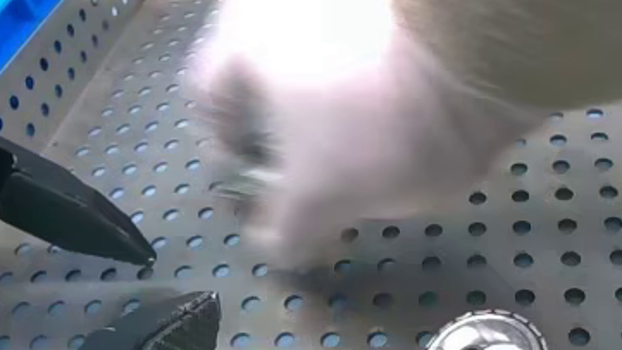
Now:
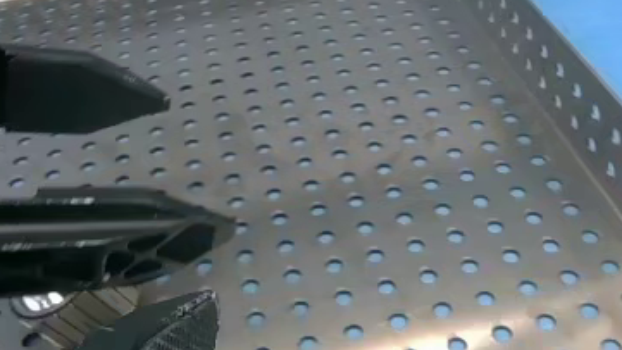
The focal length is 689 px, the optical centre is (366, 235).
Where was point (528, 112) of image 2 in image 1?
out of view
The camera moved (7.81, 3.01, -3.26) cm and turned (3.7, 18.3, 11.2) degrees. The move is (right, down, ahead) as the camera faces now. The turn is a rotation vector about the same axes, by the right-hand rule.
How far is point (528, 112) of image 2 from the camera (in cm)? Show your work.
Match in image 1: out of view, so can't triangulate
Depth by eye: about 29.1 cm
